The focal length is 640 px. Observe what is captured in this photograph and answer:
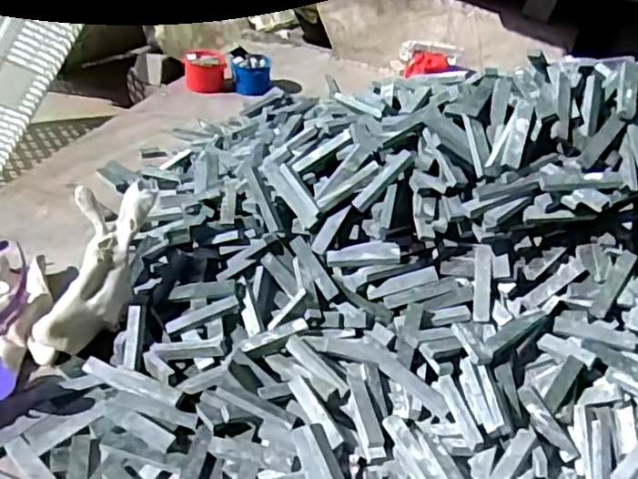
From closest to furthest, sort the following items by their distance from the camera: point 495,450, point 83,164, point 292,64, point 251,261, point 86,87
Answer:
point 495,450, point 251,261, point 83,164, point 292,64, point 86,87

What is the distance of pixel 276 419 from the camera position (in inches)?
18.98

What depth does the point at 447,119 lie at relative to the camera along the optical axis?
529 mm

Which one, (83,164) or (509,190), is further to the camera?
(83,164)

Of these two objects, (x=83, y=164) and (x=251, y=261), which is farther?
(x=83, y=164)

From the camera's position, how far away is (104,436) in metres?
0.468

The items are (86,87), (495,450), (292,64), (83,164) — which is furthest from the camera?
(86,87)

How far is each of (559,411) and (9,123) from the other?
113.5cm

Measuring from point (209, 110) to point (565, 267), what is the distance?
547 mm

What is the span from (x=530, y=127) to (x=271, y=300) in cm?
26.2

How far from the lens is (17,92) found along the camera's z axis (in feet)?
3.981

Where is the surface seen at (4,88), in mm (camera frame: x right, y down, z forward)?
(-586, -280, 1190)

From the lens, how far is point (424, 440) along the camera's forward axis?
472mm

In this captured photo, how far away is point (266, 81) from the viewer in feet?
3.109

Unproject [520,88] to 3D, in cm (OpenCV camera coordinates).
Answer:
(16.9, -12.6, 53.5)

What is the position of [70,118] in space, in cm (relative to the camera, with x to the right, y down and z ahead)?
(-64.3, -31.2, 165.5)

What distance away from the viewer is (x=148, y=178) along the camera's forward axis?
73.0 centimetres

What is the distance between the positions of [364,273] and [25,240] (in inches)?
13.48

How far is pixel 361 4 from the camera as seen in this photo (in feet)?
3.526

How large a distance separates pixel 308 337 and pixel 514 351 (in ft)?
0.551

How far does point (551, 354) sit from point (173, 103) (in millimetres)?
623

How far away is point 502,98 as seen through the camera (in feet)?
1.751

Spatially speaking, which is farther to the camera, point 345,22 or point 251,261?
point 345,22
